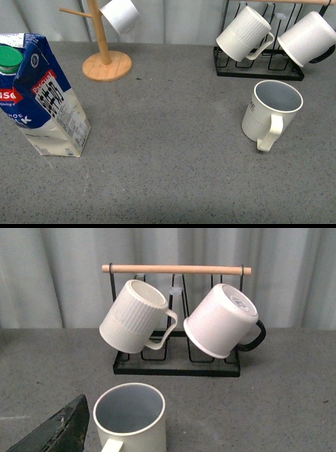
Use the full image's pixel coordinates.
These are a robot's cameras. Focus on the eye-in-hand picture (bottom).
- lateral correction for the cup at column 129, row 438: left
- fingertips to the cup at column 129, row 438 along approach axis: 153 mm
